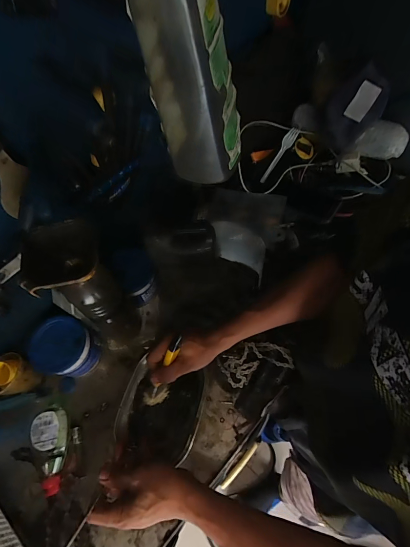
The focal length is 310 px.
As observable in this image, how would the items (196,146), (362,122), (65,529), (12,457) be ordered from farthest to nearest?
(362,122), (12,457), (65,529), (196,146)

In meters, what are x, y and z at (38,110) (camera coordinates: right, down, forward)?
(-0.191, -0.186, 0.350)

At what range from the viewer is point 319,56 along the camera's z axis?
645 millimetres

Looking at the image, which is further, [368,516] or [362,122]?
[362,122]

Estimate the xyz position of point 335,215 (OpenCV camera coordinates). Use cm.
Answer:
(27.7, -12.2, 64.6)

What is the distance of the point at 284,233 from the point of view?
2.157 feet

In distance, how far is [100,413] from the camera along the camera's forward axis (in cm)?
60.2

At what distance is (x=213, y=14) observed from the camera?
0.573 feet

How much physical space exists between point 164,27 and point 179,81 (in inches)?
1.78

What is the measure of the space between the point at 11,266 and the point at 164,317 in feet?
0.989

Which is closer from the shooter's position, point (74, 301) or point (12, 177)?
point (12, 177)

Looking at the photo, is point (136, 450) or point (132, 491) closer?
point (132, 491)

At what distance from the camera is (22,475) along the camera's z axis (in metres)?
0.563

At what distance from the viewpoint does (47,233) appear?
405 millimetres

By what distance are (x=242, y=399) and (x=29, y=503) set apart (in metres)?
0.416

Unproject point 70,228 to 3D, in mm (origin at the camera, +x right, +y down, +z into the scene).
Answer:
(-181, -60, 411)

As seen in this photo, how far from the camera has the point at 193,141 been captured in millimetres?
283

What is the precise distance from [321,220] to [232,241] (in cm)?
19.7

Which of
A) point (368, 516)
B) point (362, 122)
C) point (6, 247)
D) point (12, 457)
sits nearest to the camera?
point (368, 516)

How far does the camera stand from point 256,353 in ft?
1.965

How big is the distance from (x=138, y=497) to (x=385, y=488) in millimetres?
280

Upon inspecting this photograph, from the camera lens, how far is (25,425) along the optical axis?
0.599m

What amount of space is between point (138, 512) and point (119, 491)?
0.045 meters
